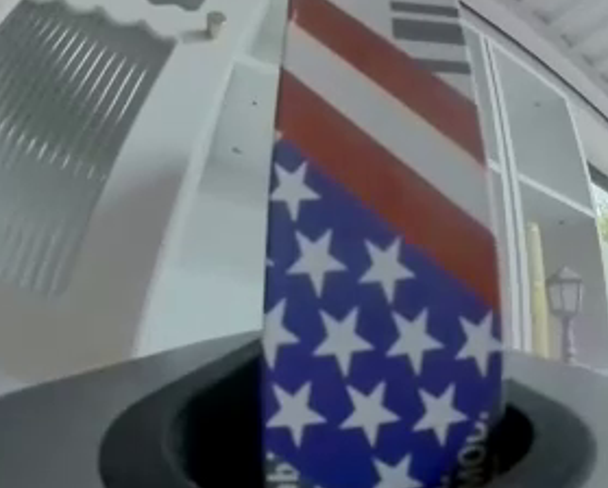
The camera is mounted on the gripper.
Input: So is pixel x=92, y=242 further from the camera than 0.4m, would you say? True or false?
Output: false
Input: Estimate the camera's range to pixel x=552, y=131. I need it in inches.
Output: approx. 23.2in
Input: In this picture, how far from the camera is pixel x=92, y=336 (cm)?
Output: approx. 20.5cm
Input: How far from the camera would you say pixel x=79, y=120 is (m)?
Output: approx. 0.233m
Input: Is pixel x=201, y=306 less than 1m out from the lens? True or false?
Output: true
